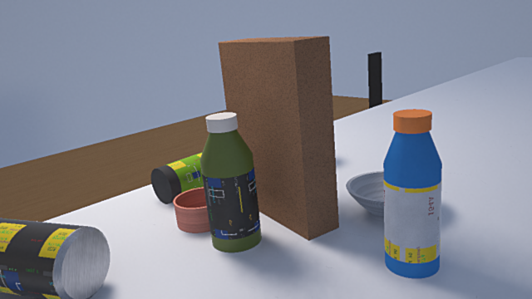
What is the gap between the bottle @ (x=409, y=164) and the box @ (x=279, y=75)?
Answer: ~7cm
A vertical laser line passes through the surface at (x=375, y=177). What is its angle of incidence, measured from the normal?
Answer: ~56°
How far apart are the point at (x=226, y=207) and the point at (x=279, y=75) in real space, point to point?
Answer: ~14cm
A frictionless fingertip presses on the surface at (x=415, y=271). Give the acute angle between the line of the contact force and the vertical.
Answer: ~90°
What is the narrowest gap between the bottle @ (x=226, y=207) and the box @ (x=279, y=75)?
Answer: ~3cm
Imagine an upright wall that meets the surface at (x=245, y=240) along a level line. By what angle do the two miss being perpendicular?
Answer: ~90°
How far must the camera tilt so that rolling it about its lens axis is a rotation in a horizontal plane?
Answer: ~73°
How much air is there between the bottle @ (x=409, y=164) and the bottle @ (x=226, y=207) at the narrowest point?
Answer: ~13cm
